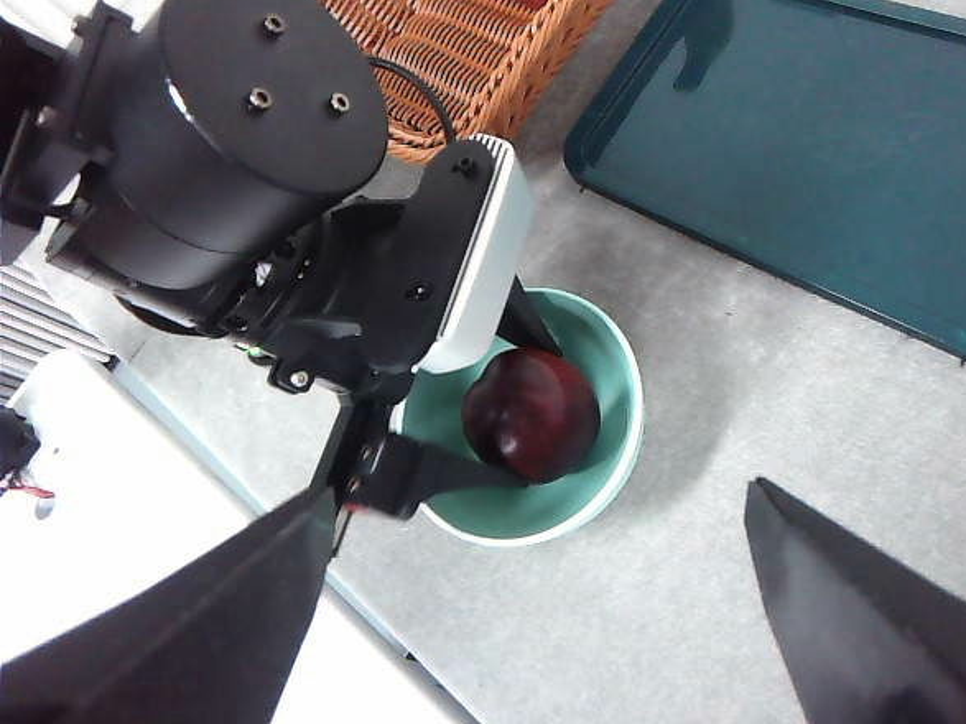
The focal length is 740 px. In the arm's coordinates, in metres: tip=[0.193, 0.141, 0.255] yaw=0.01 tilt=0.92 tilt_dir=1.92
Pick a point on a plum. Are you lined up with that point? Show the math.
Plum: pixel (530, 413)
Spot straight below the gripper: (756, 632)
Error right in the picture ≈ -0.069 m
Error up in the picture ≈ 0.078 m
Picture right, in the arm's axes = (cos(yaw), sin(yaw)) = (cos(0.01), sin(0.01)) = (1.000, 0.010)
Picture up, in the arm's axes = (-sin(yaw), cos(yaw)) = (-0.010, 1.000)
Move = error right × picture right + error up × picture up = -0.069 × (1.000, 0.010) + 0.078 × (-0.010, 1.000) = (-0.070, 0.077) m
Target = tip + move = (0.193, 0.141) + (-0.070, 0.077) = (0.123, 0.218) m
Distance to move = √((-0.070)² + 0.077²) = 0.104 m
Lined up (within 0.02 m)? 0.104 ≥ 0.02, so no
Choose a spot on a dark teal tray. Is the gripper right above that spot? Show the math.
Dark teal tray: pixel (838, 148)
Spot straight below the gripper: (756, 632)
Error right in the picture ≈ 0.070 m
Error up in the picture ≈ 0.225 m
Picture right, in the arm's axes = (cos(yaw), sin(yaw)) = (cos(0.01), sin(0.01)) = (1.000, 0.010)
Picture up, in the arm's axes = (-sin(yaw), cos(yaw)) = (-0.010, 1.000)
Move = error right × picture right + error up × picture up = 0.070 × (1.000, 0.010) + 0.225 × (-0.010, 1.000) = (0.068, 0.226) m
Target = tip + move = (0.193, 0.141) + (0.068, 0.226) = (0.261, 0.367) m
Distance to move = √(0.068² + 0.226²) = 0.236 m
Lined up (within 0.02 m)? 0.236 ≥ 0.02, so no
